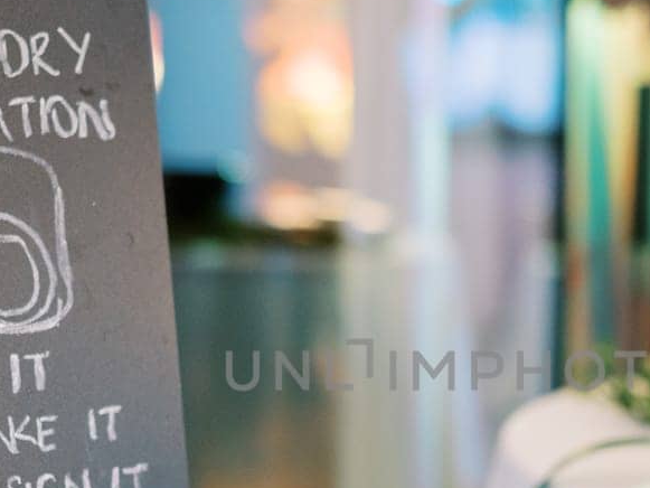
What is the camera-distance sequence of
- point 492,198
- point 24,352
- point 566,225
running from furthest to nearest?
point 492,198
point 566,225
point 24,352

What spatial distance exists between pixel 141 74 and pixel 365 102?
3.89 meters

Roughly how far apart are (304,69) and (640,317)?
291 cm

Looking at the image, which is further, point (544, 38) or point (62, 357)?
point (544, 38)

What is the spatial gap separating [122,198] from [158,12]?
5878 millimetres

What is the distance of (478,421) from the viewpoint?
379cm

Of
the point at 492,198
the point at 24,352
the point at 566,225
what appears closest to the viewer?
the point at 24,352

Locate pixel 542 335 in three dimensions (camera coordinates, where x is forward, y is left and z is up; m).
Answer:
(3.58, -0.59, -0.25)

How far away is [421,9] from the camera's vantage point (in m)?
4.69

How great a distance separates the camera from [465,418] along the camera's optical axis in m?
3.79

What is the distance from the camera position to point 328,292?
12.2 feet

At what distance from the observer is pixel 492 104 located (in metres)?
3.92

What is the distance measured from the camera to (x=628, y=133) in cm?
329

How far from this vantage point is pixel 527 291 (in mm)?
3704

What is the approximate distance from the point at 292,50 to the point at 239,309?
2.62m

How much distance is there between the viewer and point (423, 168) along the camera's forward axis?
4487 millimetres

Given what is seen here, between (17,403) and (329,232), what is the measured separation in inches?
120

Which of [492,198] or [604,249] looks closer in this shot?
[604,249]

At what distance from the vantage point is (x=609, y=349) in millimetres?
1607

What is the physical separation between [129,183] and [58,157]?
0.16 ft

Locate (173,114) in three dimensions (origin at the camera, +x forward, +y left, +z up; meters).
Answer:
(6.75, 0.73, 0.63)

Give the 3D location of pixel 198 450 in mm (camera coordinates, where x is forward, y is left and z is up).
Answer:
(3502, 330, -544)
